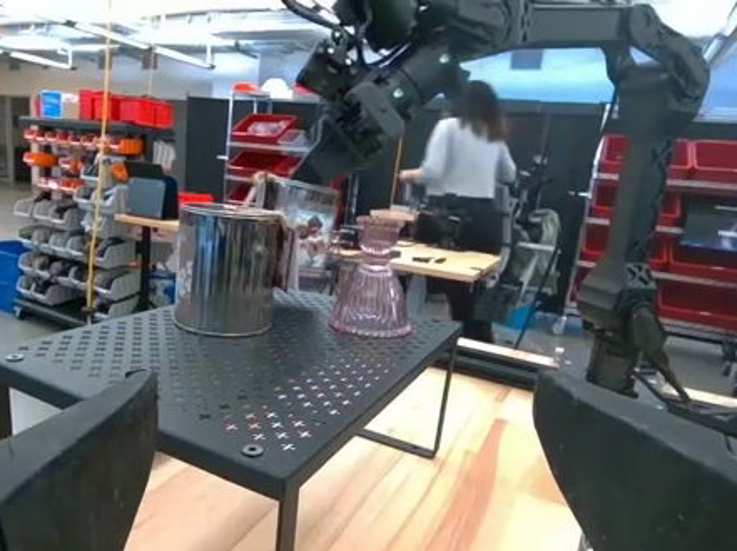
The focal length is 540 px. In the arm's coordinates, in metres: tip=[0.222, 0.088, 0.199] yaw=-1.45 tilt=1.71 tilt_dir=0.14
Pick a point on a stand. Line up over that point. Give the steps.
Stand: pixel (249, 376)
Spot straight below the gripper: below the picture
Gap right in the picture ≈ -0.036 m
Gap up in the picture ≈ 0.214 m
Picture right, in the arm's axes = (cos(yaw), sin(yaw)) = (cos(-1.45), sin(-1.45)) = (0.121, -0.993)
Picture up, in the arm's axes = (-sin(yaw), cos(yaw)) = (0.993, 0.121)
Move = gap right × picture right + gap up × picture up = -0.036 × (0.121, -0.993) + 0.214 × (0.993, 0.121) = (0.208, 0.062) m
New position = tip + move = (0.222, 0.088) + (0.208, 0.062) = (0.430, 0.150) m
Length of the move = √(0.208² + 0.062²) = 0.217 m
Lined up to begin with (within 0.02 m)? 0.217 ≥ 0.02, so no
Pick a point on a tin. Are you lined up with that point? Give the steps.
Tin: pixel (224, 266)
Spot straight below the gripper: below the picture
Gap right in the picture ≈ -0.068 m
Gap up in the picture ≈ 0.280 m
Picture right, in the arm's axes = (cos(yaw), sin(yaw)) = (cos(-1.45), sin(-1.45)) = (0.121, -0.993)
Picture up, in the arm's axes = (-sin(yaw), cos(yaw)) = (0.993, 0.121)
Move = gap right × picture right + gap up × picture up = -0.068 × (0.121, -0.993) + 0.280 × (0.993, 0.121) = (0.270, 0.101) m
New position = tip + move = (0.222, 0.088) + (0.270, 0.101) = (0.492, 0.189) m
Length of the move = √(0.270² + 0.101²) = 0.288 m
Lined up (within 0.02 m)? 0.288 ≥ 0.02, so no
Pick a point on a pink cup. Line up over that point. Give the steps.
Pink cup: pixel (373, 274)
Spot straight below the gripper: below the picture
Gap right in the picture ≈ 0.047 m
Gap up in the picture ≈ 0.337 m
Picture right, in the arm's axes = (cos(yaw), sin(yaw)) = (cos(-1.45), sin(-1.45)) = (0.121, -0.993)
Picture up, in the arm's axes = (-sin(yaw), cos(yaw)) = (0.993, 0.121)
Move = gap right × picture right + gap up × picture up = 0.047 × (0.121, -0.993) + 0.337 × (0.993, 0.121) = (0.340, -0.006) m
New position = tip + move = (0.222, 0.088) + (0.340, -0.006) = (0.562, 0.082) m
Length of the move = √(0.340² + (-0.006)²) = 0.340 m
Lined up to begin with (within 0.02 m)? 0.340 ≥ 0.02, so no
